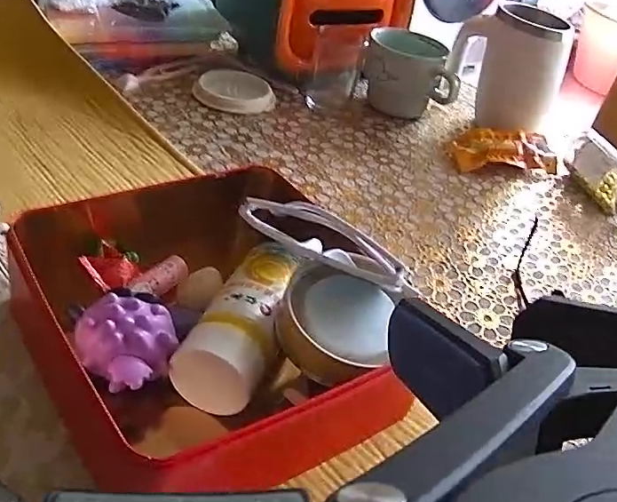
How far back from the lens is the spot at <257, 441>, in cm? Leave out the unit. 27
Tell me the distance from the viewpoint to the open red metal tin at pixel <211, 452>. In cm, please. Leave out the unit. 26
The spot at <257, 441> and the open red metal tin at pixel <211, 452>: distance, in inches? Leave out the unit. 1
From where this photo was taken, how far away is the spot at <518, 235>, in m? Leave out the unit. 0.55
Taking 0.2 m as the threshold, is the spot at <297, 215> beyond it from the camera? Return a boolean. true
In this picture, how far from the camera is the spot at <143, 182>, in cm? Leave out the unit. 51
